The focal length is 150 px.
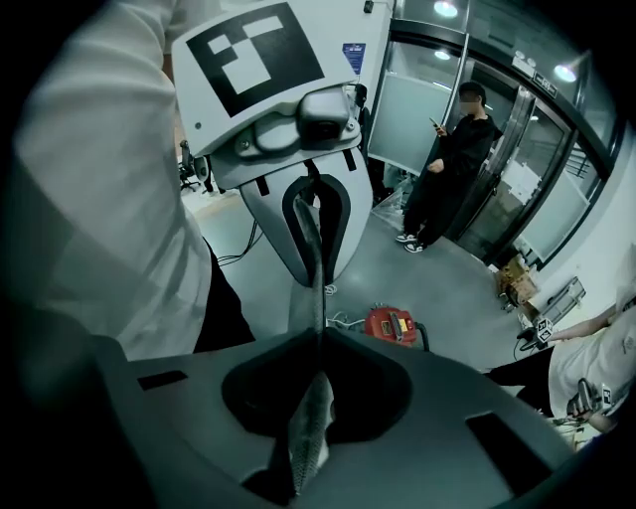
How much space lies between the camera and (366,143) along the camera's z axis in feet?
5.31

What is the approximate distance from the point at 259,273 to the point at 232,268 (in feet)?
0.96

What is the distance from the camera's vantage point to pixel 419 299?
1.25 meters

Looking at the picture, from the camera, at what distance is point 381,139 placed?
173.6 cm

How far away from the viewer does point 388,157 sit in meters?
1.87

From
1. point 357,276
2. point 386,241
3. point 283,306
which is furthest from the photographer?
point 386,241

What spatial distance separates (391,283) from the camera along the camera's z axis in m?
1.36

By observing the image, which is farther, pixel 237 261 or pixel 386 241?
pixel 386 241

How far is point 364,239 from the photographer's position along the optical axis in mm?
1740

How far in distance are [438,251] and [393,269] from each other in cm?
90.0

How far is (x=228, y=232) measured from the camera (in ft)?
5.42

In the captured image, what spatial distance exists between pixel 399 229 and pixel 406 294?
0.99 metres

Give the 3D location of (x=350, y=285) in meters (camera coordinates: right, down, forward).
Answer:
(0.273, 0.290, 1.323)

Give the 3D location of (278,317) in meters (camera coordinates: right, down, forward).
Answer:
(-0.316, 0.491, 1.079)

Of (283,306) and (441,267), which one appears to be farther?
(441,267)

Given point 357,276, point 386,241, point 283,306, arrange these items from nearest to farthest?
point 283,306
point 357,276
point 386,241

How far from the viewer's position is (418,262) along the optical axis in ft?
5.10

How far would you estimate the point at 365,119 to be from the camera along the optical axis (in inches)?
51.97

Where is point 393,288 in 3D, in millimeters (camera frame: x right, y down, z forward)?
(688, 332, 1319)

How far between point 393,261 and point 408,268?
19.1 cm

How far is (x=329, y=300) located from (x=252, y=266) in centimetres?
77.7

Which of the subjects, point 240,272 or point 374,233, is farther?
point 374,233

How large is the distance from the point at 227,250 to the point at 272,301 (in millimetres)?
811
